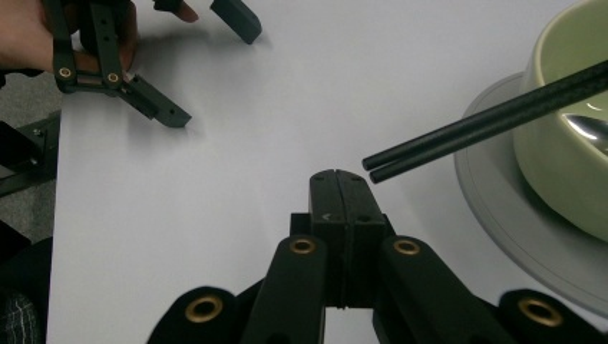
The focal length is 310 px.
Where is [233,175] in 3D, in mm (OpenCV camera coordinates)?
(-44, 2, 195)

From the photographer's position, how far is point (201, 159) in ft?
0.667

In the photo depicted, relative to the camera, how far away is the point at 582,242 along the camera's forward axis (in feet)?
0.488

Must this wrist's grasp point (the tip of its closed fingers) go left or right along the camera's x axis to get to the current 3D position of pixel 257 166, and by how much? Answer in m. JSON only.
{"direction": "left", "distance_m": 0.038}

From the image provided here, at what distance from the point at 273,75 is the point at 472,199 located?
0.528ft

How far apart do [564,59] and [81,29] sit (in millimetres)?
274

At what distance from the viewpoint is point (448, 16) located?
0.253 m

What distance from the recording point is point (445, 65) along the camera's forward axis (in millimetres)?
225

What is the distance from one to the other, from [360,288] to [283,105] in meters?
0.164

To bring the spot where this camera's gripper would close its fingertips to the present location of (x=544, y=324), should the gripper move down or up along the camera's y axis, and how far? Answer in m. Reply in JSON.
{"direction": "down", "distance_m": 0.019}

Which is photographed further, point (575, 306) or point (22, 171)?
point (22, 171)

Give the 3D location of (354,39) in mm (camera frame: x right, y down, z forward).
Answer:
(41, -106, 249)

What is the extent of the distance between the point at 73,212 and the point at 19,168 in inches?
40.21

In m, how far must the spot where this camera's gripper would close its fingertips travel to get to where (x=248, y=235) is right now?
0.078

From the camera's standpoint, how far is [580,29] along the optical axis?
14.6 cm

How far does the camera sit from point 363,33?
0.252 meters

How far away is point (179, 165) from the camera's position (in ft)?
0.666

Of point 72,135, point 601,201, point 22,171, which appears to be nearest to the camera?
point 601,201

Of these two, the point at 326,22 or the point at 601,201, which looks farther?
the point at 326,22

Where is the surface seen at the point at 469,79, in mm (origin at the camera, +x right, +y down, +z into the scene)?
(116, -64, 216)

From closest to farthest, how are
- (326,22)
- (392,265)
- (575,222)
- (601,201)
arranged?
(392,265)
(601,201)
(575,222)
(326,22)

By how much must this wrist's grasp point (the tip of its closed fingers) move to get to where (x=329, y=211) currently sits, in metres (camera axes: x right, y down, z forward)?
(-0.002, 0.004, -0.031)

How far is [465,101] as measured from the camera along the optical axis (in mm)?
206

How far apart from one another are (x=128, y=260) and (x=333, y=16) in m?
0.240

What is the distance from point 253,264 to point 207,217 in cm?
4.1

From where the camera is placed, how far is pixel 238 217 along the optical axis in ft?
0.589
